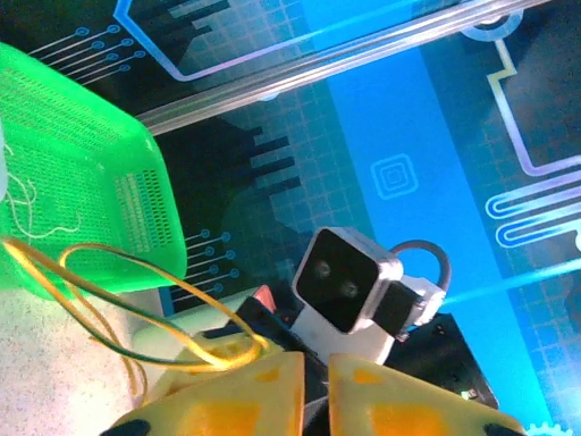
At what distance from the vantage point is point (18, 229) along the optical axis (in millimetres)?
520

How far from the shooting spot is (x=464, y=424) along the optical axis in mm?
63

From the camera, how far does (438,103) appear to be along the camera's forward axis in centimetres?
82.2

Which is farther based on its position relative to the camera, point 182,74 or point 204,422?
point 182,74

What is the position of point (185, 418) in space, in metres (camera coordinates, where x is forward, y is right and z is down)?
(0.068, -0.016, 0.031)

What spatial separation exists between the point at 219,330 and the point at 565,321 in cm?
73.7

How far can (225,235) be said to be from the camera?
34.50 inches

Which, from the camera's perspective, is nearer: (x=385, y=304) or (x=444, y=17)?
(x=385, y=304)

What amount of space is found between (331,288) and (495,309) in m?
0.65

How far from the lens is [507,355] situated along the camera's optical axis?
0.74 metres

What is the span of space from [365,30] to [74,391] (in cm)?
74.8

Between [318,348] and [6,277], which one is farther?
[6,277]

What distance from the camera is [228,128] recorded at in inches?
35.64

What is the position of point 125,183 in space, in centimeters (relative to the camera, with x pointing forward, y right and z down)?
(75.3, -27.7, -5.8)

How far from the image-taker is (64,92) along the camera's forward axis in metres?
0.55

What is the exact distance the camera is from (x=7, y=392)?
1.482 ft

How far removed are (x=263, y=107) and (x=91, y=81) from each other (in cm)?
31.6
